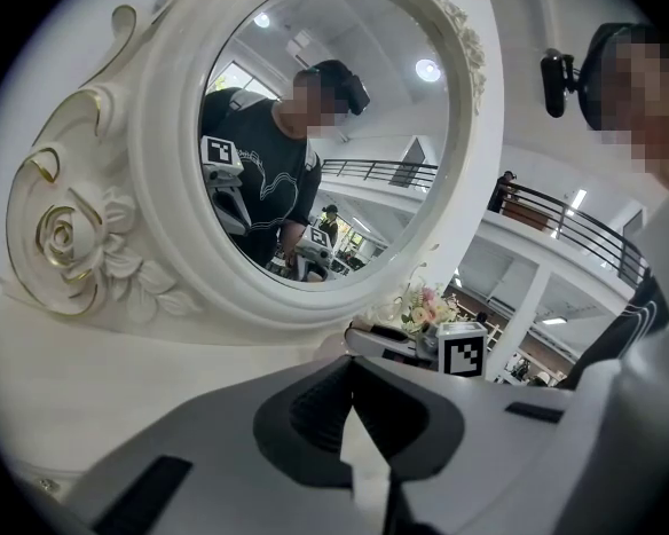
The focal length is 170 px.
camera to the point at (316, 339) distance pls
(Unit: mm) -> 303
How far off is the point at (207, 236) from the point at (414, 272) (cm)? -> 42.1
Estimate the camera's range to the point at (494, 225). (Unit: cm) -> 223.5
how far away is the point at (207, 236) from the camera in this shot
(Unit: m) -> 0.125
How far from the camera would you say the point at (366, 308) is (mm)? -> 339
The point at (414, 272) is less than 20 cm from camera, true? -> no
